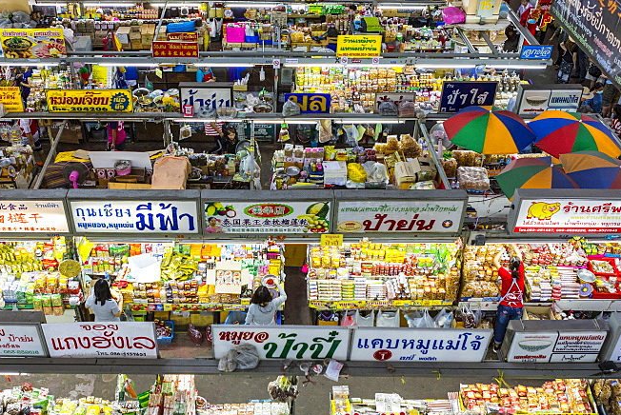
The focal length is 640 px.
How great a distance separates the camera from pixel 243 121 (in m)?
11.5

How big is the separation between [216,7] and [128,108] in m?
4.98

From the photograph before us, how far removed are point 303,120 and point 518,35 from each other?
32.3 feet

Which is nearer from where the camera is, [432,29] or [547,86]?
[547,86]

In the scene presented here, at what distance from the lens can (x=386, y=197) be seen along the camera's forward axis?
7.48 metres

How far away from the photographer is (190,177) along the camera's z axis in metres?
10.4

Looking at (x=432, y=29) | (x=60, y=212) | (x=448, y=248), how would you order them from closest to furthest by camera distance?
(x=60, y=212) < (x=448, y=248) < (x=432, y=29)

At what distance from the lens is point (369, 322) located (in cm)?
928

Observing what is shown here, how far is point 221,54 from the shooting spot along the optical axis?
1224cm

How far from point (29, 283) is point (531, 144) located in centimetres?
757

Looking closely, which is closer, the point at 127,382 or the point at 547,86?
the point at 127,382

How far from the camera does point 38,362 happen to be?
697 cm

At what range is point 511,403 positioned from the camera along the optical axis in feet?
25.7

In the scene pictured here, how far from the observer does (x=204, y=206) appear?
7279 millimetres

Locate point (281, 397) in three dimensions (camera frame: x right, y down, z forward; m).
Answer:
(-0.34, 2.16, 7.45)

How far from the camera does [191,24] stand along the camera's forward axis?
1434cm

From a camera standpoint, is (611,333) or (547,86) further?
(547,86)

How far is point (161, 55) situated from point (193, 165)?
9.02 ft

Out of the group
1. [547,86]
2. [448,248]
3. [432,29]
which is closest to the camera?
[448,248]

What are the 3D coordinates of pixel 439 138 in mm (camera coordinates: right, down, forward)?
(2055, -1118, 10467)

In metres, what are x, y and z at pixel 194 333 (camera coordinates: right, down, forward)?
(-1.78, 1.92, 9.80)

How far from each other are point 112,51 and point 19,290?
6.31 meters

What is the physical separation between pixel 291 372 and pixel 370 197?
84.5 inches
